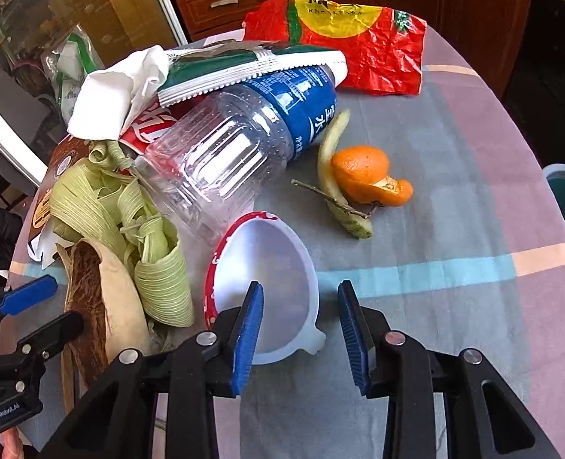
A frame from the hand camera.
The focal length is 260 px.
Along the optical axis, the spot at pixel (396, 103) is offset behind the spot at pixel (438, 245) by 0.057 meters.
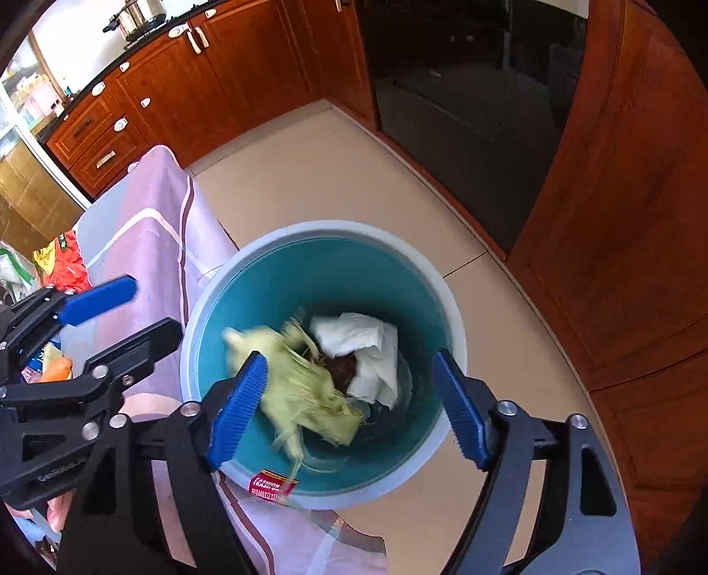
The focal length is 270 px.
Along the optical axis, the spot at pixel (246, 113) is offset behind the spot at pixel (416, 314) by 0.726 meters.
